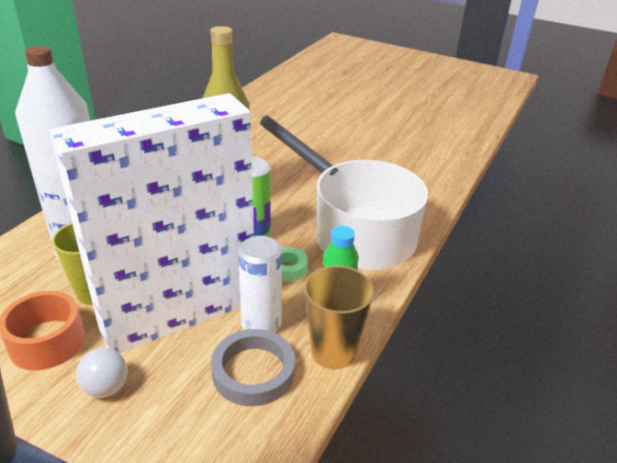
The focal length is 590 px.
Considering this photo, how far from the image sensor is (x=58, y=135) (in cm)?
59.6

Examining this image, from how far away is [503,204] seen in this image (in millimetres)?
2486

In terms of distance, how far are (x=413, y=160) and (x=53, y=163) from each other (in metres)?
0.675

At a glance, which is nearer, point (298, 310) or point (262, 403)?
point (262, 403)

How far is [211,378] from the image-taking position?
72.4 cm

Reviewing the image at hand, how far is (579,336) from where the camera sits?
188.5cm

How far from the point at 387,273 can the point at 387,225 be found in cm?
8.5

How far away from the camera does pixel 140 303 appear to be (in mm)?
724

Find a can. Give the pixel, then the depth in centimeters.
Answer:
[261, 283], 71.8 centimeters

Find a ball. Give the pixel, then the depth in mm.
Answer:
(101,372), 663 mm

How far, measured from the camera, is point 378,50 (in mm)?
1671

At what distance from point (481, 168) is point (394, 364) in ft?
2.647

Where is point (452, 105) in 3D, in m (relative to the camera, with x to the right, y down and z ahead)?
(0.339, -0.298, 1.390)

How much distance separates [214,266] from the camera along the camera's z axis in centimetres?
75.5

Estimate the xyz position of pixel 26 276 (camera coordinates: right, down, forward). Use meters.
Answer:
(-0.410, 0.066, 0.858)

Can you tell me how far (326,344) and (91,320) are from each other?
32.5 centimetres

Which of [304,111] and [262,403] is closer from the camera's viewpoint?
[262,403]

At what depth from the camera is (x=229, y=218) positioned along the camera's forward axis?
72.4cm
